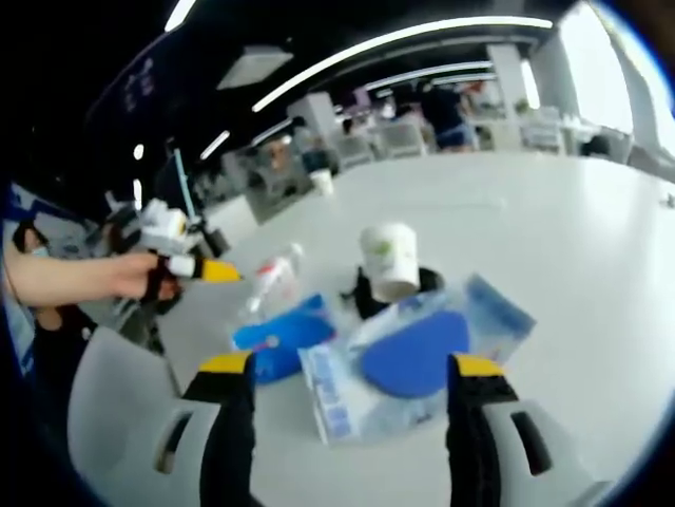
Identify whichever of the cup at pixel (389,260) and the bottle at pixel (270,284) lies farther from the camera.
The bottle
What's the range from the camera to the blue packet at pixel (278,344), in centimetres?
25.1 cm
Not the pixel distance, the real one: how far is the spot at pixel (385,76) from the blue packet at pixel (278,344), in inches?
219.7 in
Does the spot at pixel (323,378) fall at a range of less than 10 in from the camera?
Yes
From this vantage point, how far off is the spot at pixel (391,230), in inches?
10.7 in
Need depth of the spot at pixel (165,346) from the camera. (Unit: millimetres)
328 mm
